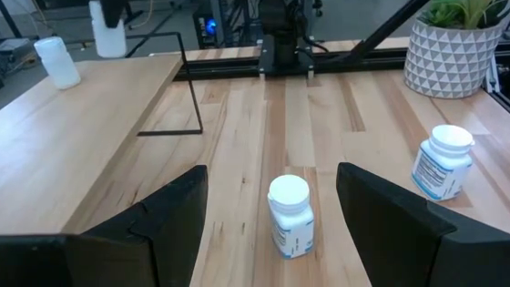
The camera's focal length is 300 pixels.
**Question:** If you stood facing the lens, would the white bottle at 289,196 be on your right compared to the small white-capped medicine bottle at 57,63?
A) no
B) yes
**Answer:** A

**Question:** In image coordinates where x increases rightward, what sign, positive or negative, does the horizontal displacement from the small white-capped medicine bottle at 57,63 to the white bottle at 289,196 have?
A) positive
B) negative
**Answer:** A

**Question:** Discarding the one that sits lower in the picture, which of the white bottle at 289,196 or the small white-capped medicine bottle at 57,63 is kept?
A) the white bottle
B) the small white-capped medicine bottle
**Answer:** B

